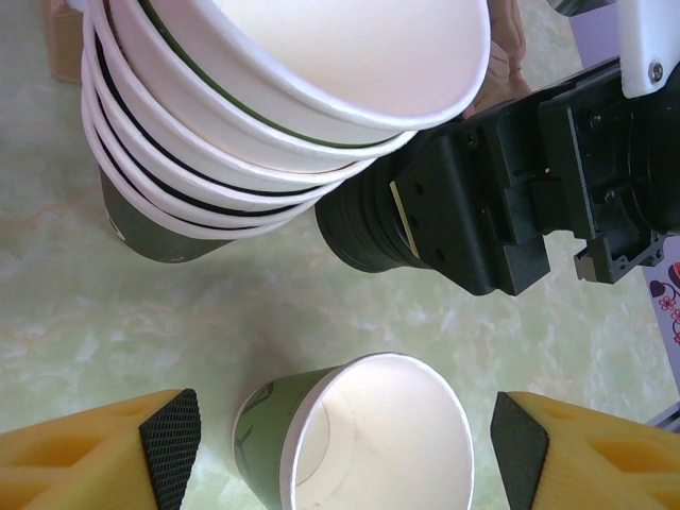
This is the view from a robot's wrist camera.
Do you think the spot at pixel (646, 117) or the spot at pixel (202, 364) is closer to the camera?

the spot at pixel (646, 117)

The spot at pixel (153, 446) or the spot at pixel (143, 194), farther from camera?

the spot at pixel (143, 194)

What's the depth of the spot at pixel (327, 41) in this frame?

11.6 cm

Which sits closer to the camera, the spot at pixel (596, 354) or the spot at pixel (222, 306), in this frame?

the spot at pixel (222, 306)

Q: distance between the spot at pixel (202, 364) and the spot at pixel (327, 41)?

18.7 cm

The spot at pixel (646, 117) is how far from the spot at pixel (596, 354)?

40.2 cm

